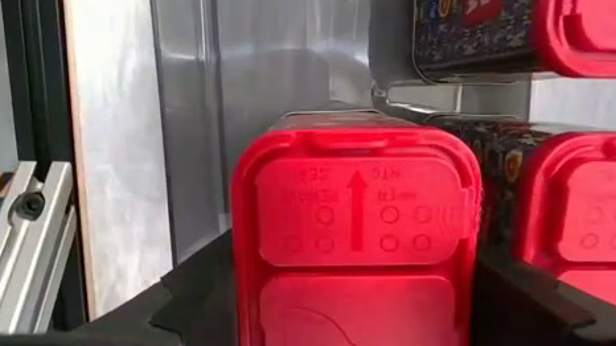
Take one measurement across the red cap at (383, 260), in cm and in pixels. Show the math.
Real size ≈ 4.4 cm
Edge pixels: (235, 260), (472, 260)
Size in pixels = 472 - 235 = 237 px
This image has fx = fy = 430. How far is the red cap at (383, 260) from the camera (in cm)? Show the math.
Depth = focal length · real size / size in pixels = 430 · 4.4 / 237 = 8.0 cm
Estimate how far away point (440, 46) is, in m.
0.135
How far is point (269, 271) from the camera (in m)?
0.080
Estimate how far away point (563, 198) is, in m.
0.087
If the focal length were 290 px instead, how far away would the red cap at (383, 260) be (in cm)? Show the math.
Depth = focal length · real size / size in pixels = 290 · 4.4 / 237 = 5.4 cm
